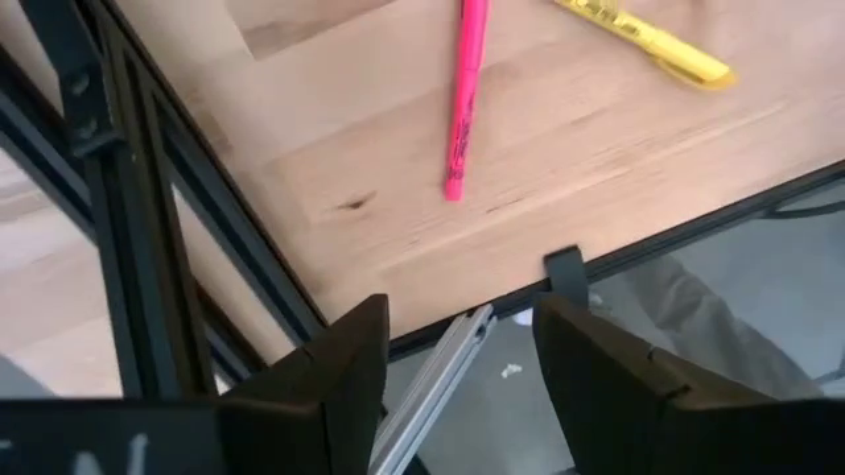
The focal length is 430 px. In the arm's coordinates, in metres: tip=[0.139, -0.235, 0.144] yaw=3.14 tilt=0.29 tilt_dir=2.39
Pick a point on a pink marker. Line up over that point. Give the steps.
Pink marker: pixel (468, 78)
Where the gripper would land: (386, 137)
Offset right in the picture ≈ 0.043 m
Offset up in the picture ≈ 0.030 m
Picture right, in the arm's axes = (cos(yaw), sin(yaw)) = (cos(3.14), sin(3.14)) = (-1.000, 0.002)
Picture up, in the arm's axes = (-sin(yaw), cos(yaw)) = (-0.002, -1.000)
Move = offset right × picture right + offset up × picture up = 0.043 × (-1.000, 0.002) + 0.030 × (-0.002, -1.000) = (-0.043, -0.030) m
Target = tip + move = (0.139, -0.235) + (-0.043, -0.030) = (0.096, -0.265) m
Distance to move = √((-0.043)² + (-0.030)²) = 0.052 m
Lined up before moving (within 0.02 m)? 0.052 ≥ 0.02, so no
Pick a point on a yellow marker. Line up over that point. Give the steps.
Yellow marker: pixel (688, 63)
Where the gripper would land: (386, 137)
Offset right in the picture ≈ 0.167 m
Offset up in the picture ≈ 0.034 m
Picture right, in the arm's axes = (cos(yaw), sin(yaw)) = (cos(3.14), sin(3.14)) = (-1.000, 0.002)
Picture up, in the arm's axes = (-sin(yaw), cos(yaw)) = (-0.002, -1.000)
Move = offset right × picture right + offset up × picture up = 0.167 × (-1.000, 0.002) + 0.034 × (-0.002, -1.000) = (-0.167, -0.034) m
Target = tip + move = (0.139, -0.235) + (-0.167, -0.034) = (-0.028, -0.269) m
Distance to move = √((-0.167)² + (-0.034)²) = 0.170 m
Lined up before moving (within 0.02 m)? 0.170 ≥ 0.02, so no
